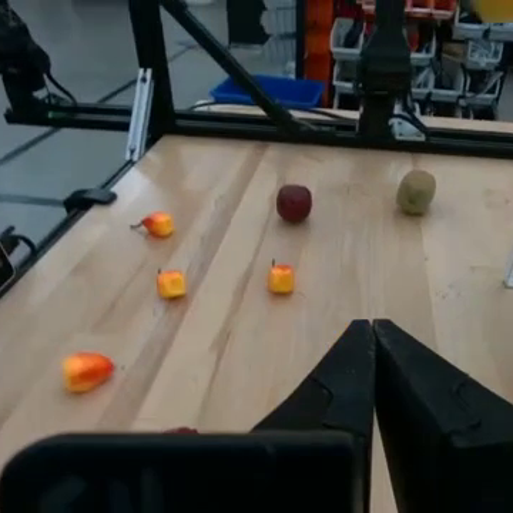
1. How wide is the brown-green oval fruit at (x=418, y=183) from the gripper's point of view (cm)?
4.5 centimeters
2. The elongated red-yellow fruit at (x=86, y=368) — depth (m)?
0.352 meters
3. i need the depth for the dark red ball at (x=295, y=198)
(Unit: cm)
55.1 centimeters
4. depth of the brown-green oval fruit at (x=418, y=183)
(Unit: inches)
22.9 inches
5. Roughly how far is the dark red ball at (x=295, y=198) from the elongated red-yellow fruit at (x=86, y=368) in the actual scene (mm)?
294 millimeters
